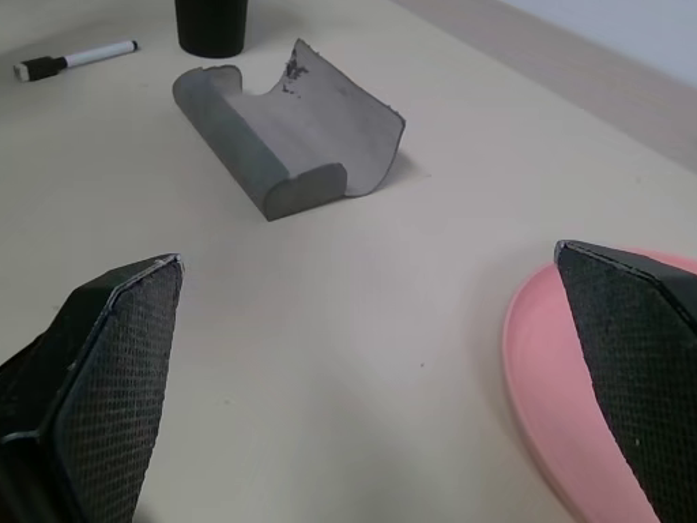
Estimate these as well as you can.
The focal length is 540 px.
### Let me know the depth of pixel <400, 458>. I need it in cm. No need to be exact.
Approximately 22 centimetres.

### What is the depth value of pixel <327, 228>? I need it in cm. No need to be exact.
Approximately 32 centimetres.

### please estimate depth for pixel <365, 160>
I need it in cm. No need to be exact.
Estimated at 38 centimetres.

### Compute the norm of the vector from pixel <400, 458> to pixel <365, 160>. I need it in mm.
218 millimetres

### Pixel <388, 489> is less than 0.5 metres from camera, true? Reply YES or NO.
YES

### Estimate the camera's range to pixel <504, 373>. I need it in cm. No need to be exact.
It's 26 centimetres away.

